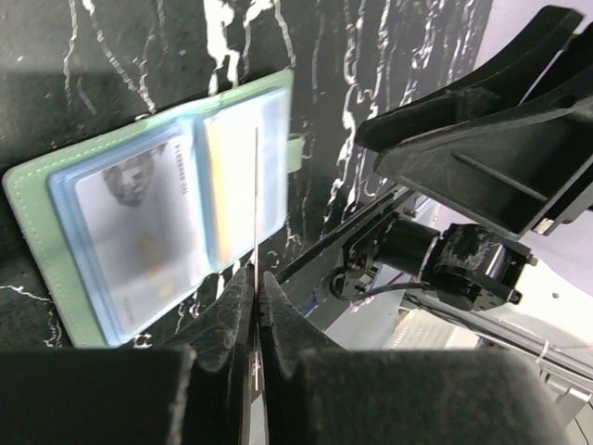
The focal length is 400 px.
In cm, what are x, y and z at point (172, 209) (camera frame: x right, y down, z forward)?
(-5.8, -0.6, 18.3)

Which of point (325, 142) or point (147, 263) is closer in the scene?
point (147, 263)

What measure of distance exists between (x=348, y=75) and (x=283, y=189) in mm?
111

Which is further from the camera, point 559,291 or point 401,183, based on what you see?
point 559,291

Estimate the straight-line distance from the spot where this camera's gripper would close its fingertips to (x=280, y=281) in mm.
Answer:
183

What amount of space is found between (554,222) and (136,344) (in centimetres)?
22.5

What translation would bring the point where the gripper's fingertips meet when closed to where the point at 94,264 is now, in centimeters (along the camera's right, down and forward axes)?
(-6.8, -0.2, 1.0)

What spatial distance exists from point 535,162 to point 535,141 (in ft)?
0.036

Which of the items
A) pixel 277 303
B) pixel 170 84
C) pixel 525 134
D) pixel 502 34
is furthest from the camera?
pixel 502 34

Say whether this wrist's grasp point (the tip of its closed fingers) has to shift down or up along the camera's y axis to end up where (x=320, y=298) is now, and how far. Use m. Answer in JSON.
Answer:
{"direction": "down", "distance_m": 0.060}

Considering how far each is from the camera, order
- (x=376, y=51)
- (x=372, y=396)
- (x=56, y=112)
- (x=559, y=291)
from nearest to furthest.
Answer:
1. (x=372, y=396)
2. (x=56, y=112)
3. (x=376, y=51)
4. (x=559, y=291)

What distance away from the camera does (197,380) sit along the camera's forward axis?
4.1 centimetres

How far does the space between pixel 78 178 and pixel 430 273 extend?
0.394 meters

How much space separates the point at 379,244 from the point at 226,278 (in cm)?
26.7

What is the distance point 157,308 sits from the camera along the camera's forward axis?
20.2 centimetres

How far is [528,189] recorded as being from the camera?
19.8cm

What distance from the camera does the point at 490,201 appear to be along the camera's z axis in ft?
0.689

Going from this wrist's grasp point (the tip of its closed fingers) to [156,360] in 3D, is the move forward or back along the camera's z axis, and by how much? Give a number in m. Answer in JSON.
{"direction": "back", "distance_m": 0.116}

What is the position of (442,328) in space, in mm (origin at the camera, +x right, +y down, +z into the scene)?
(296, 217, 843)

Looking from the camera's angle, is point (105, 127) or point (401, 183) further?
point (401, 183)

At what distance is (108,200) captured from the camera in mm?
153

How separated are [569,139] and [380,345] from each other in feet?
2.241

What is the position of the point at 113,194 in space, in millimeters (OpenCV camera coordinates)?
(-73, -11, 154)

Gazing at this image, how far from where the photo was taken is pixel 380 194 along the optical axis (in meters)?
0.459

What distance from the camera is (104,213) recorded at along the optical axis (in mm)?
154

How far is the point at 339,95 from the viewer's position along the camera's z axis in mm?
298

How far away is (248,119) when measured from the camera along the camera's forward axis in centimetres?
20.1
